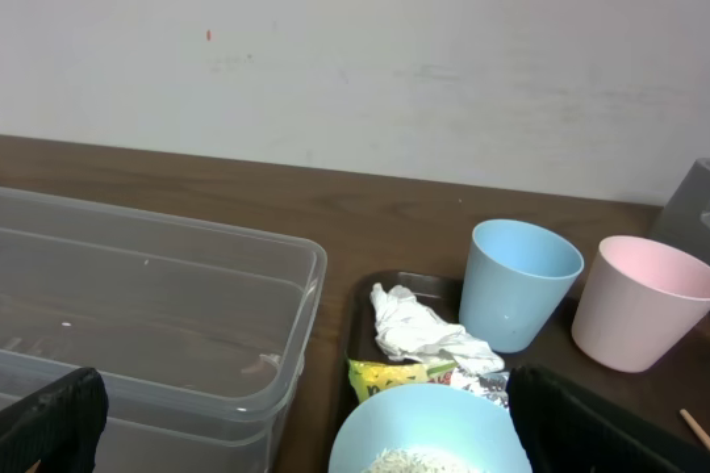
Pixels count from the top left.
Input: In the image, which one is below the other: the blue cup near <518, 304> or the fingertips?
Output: The fingertips appear below the blue cup near <518, 304> in the image.
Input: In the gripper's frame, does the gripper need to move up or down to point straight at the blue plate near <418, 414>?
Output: It's down.
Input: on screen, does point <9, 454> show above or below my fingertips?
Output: In the image, point <9, 454> is below the fingertips.
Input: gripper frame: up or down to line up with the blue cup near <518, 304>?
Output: The gripper should go down.
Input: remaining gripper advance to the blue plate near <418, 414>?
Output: About 0.099 meters along the axis.
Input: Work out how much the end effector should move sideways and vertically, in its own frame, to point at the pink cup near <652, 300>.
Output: Shift 0.223 meters right and 0.085 meters down.
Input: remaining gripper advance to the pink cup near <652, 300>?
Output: About 0.158 meters along the axis.
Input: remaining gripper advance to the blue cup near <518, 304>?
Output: About 0.171 meters along the axis.
